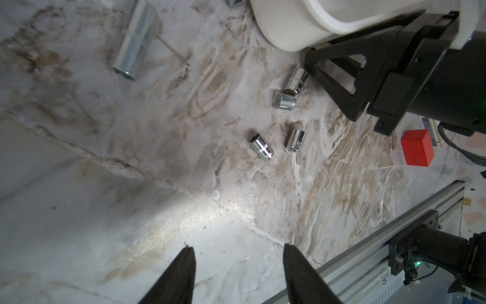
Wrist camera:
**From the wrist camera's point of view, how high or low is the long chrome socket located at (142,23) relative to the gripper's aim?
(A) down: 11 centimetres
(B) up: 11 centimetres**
B

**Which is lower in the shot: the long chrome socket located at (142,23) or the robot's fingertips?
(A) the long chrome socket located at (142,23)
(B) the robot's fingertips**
B

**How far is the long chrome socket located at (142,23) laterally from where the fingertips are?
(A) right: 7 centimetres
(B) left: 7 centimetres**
B

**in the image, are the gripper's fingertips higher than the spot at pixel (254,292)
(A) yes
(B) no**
A

